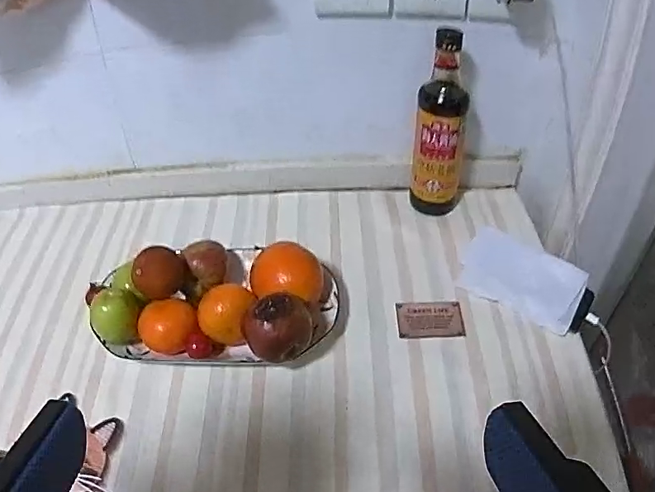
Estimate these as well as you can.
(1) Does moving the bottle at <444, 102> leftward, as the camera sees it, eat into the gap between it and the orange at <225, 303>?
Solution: yes
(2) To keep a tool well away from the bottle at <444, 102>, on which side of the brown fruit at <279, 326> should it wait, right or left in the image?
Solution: left
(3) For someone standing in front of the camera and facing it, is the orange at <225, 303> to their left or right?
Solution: right
